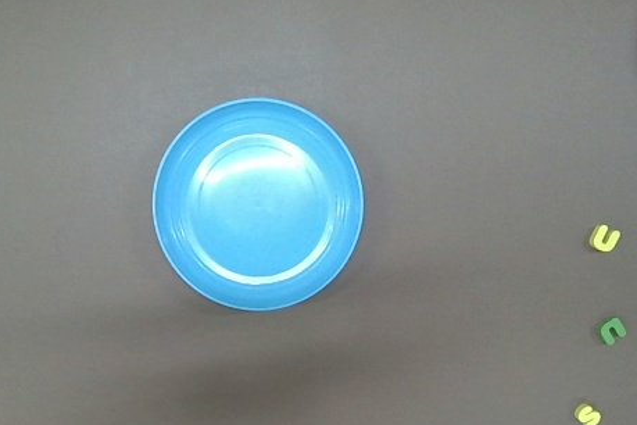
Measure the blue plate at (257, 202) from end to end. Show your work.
Physical size ~ 19.7 cm
Edge pixels: (183, 129), (333, 279)
Size in pixels = sqrt((333 - 183)**2 + (279 - 129)**2) = 212 px
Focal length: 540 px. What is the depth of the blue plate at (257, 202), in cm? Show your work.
Depth = focal length * physical size / size in pixels = 540 * 19.7 / 212 = 50.2 cm
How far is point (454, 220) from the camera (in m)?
0.535
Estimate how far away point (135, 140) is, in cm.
51.2
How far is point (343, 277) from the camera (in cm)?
54.2
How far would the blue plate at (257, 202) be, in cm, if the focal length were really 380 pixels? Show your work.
Depth = focal length * physical size / size in pixels = 380 * 19.7 / 212 = 35.3 cm
